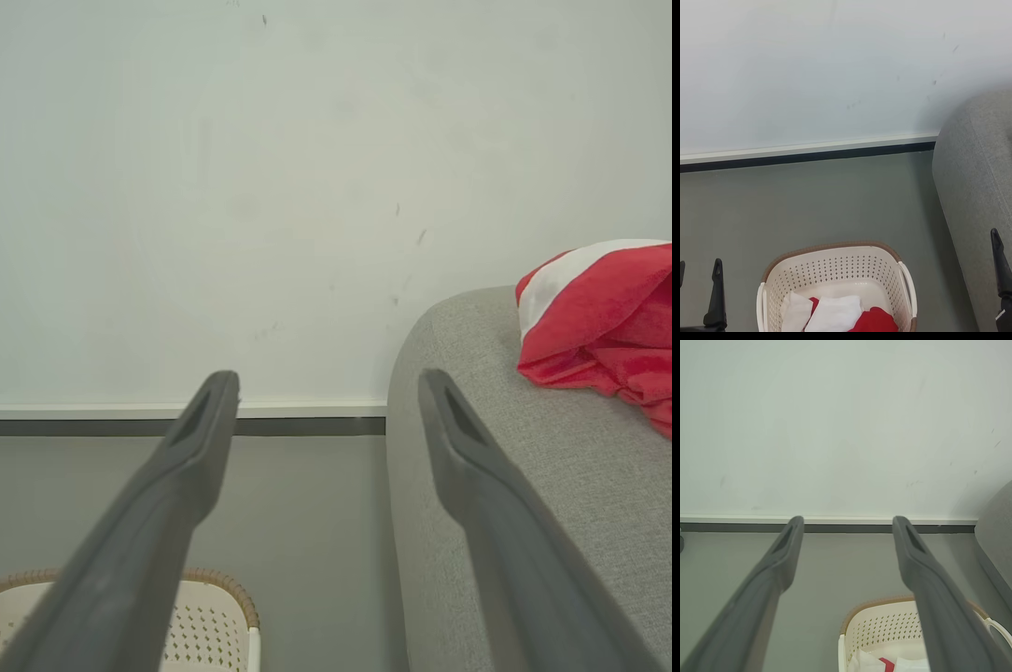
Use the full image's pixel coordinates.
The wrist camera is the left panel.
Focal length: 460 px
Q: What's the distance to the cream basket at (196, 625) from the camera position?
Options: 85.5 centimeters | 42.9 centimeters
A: 42.9 centimeters
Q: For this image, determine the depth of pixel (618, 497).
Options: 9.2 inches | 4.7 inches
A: 9.2 inches
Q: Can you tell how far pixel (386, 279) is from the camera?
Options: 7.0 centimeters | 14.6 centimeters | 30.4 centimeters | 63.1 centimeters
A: 63.1 centimeters
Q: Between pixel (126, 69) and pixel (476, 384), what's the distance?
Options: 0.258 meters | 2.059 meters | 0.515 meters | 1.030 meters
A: 0.515 meters
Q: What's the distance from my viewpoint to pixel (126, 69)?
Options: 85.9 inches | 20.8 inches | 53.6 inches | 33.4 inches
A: 20.8 inches
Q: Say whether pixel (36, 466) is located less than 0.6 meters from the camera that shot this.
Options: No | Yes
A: No
